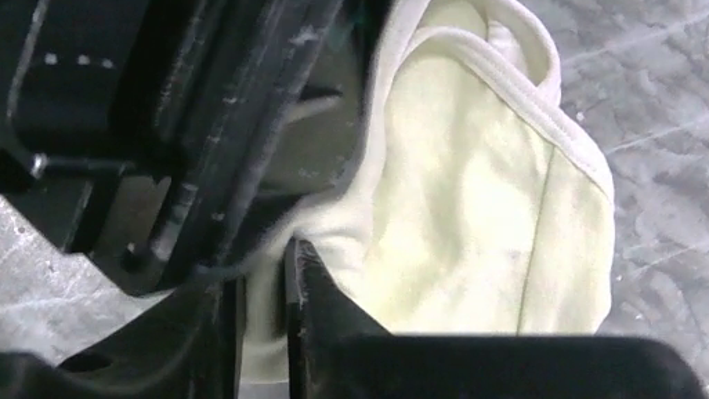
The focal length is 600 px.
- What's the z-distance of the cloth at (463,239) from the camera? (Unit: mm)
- 162 millimeters.
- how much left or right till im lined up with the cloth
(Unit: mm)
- Right by 52 millimeters.
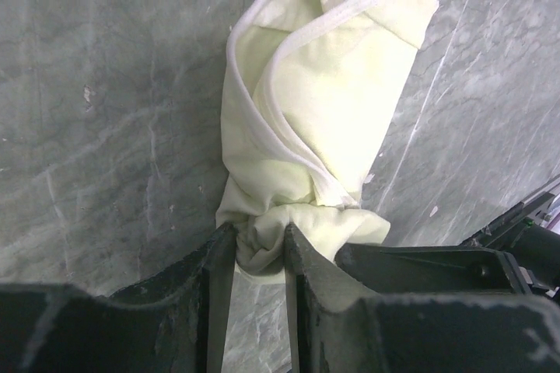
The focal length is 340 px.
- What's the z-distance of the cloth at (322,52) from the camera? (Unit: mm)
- 132 millimeters.
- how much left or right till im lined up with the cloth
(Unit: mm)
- Right by 26 millimeters.
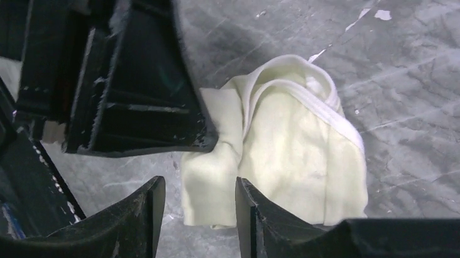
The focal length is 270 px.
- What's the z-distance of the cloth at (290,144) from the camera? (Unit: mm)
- 166 millimeters.
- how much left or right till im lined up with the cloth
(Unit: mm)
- Right by 54 millimeters.
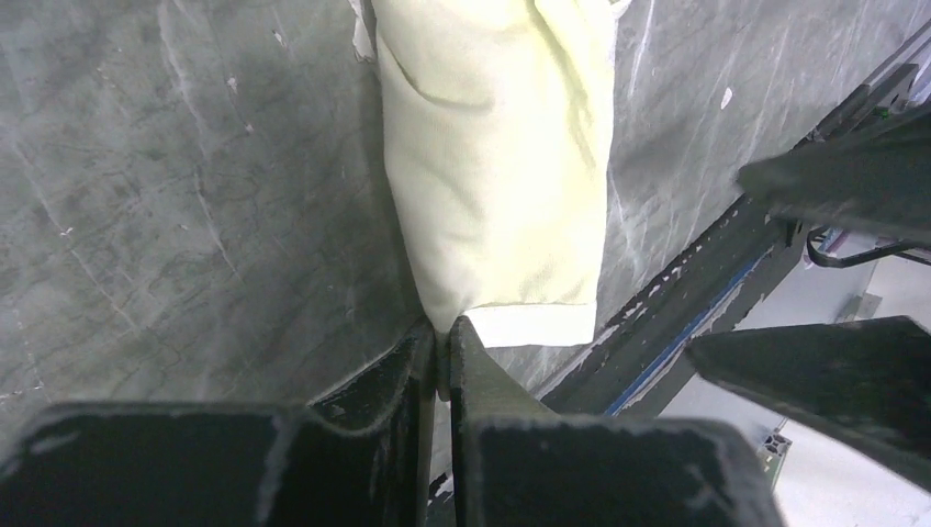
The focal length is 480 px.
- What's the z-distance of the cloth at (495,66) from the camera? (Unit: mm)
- 113 millimeters.
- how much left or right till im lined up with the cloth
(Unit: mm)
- Right by 13 millimeters.
